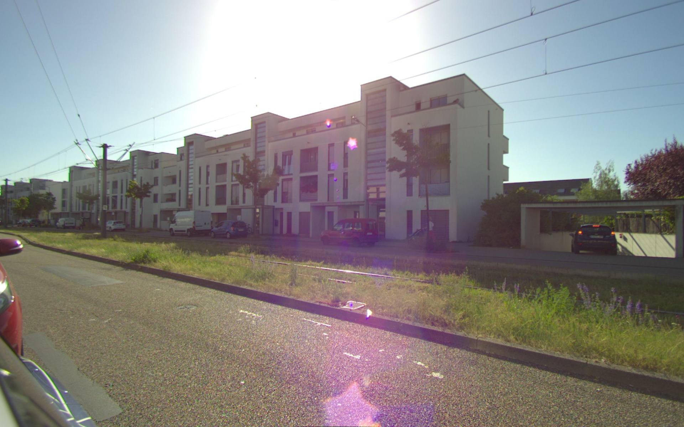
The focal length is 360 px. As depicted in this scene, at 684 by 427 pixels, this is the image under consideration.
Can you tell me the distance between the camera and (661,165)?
2322 centimetres

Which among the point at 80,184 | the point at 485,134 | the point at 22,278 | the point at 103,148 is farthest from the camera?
the point at 80,184

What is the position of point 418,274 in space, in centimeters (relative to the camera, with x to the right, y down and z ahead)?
(228, 169, 992)

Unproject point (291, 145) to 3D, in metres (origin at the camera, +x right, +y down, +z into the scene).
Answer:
(-4.70, -6.77, 36.75)

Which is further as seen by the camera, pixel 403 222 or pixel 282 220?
pixel 282 220

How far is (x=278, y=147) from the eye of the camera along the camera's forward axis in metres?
38.0

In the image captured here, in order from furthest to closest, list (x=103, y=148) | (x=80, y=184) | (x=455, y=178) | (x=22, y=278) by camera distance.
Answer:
(x=80, y=184), (x=103, y=148), (x=455, y=178), (x=22, y=278)

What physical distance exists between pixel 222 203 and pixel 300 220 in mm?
14079

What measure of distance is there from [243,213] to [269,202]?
16.1ft

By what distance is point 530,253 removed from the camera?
58.1ft

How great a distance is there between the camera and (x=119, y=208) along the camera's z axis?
64.5 metres

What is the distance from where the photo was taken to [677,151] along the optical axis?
22054mm

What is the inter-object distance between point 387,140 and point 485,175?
9.09 metres

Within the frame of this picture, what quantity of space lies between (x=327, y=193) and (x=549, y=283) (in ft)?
84.0

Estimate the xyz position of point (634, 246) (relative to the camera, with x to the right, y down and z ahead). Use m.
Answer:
(20.59, 2.27, 24.56)

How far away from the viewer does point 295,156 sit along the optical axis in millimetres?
36239

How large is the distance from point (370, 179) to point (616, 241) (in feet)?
61.3

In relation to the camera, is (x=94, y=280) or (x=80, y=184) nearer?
(x=94, y=280)

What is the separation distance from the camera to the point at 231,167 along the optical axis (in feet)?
143

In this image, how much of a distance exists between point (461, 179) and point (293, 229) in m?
17.3

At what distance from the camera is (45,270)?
33.4 feet

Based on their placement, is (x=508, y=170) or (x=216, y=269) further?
(x=508, y=170)

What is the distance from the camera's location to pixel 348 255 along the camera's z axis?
52.2ft
